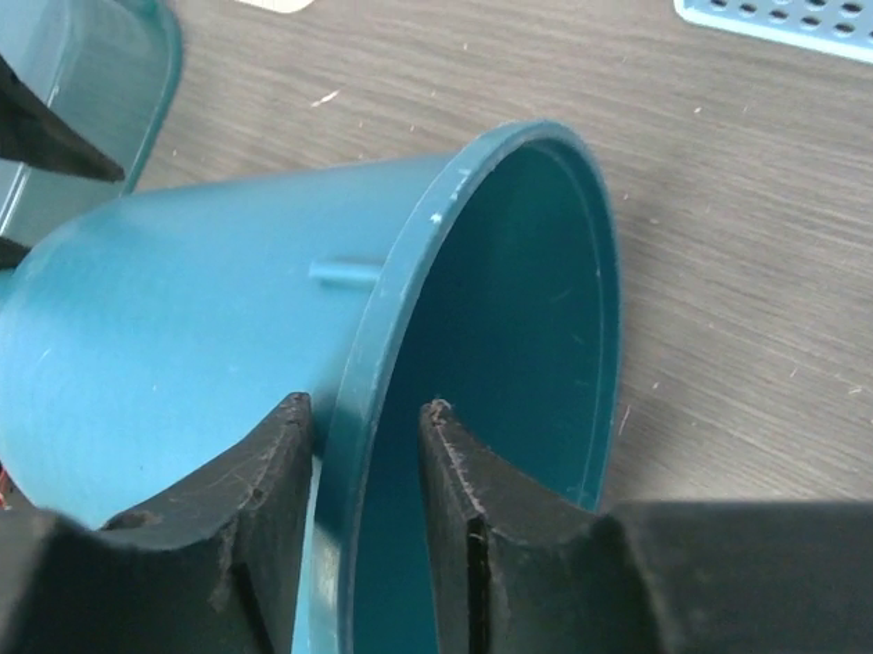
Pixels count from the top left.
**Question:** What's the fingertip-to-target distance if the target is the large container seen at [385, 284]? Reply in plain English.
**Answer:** Distance from the fingertips to the large container seen at [385, 284]: 3.4cm.

